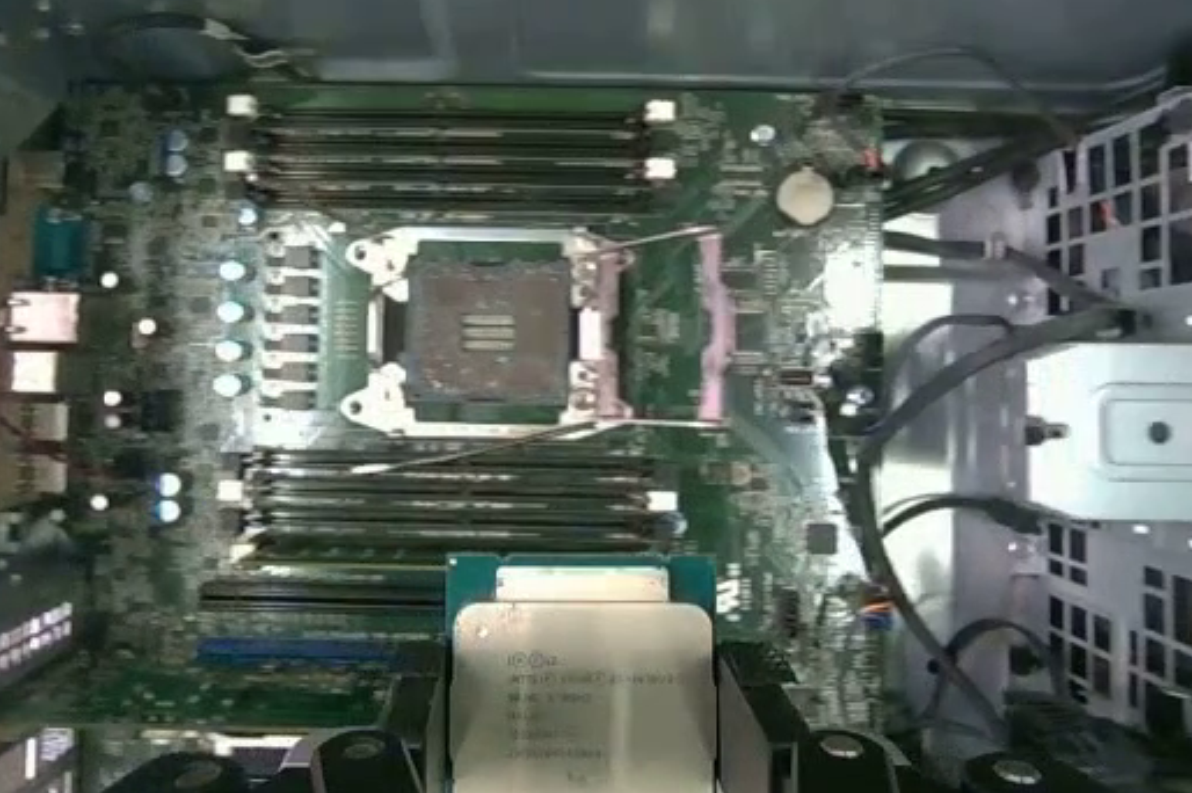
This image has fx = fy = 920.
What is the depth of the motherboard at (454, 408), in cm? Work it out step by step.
Actual size ≈ 27.1 cm
Endpoints: (65, 401), (823, 416)
Size in the image = √((823 − 65)² + (416 − 401)²) = 758 px
Distance = focal length × actual size / size in the image = 920 × 27.1 / 758 = 32.9 cm
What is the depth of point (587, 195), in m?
0.335
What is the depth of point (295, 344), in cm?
33.4
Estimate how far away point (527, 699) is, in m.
0.146
